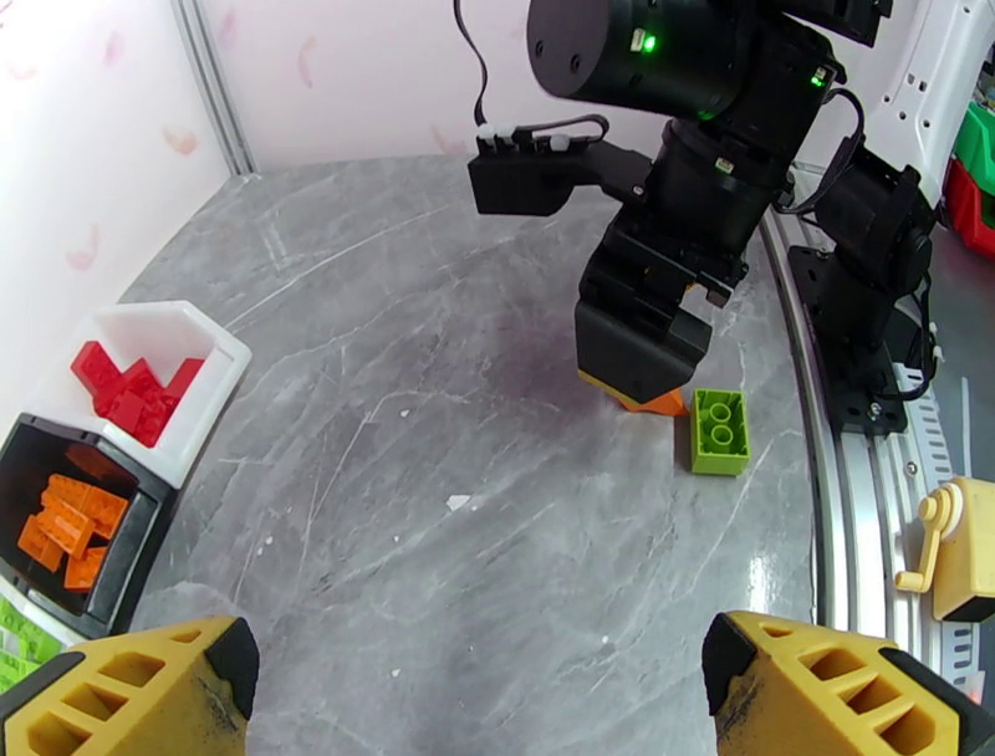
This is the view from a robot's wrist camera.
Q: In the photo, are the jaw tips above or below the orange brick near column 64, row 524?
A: below
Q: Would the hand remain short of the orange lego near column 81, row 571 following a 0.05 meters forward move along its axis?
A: yes
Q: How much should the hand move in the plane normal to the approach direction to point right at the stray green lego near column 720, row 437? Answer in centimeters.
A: right 13.7 centimeters / down 6.6 centimeters
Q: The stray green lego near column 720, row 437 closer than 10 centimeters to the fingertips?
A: no
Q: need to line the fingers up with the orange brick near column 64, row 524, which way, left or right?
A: left
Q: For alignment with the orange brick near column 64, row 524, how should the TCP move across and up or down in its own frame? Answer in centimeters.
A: left 30.4 centimeters / down 12.1 centimeters
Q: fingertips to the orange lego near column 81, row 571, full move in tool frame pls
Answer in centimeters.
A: left 28.7 centimeters / down 14.8 centimeters / forward 12.0 centimeters
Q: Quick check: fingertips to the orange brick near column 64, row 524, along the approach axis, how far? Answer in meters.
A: 0.138 meters
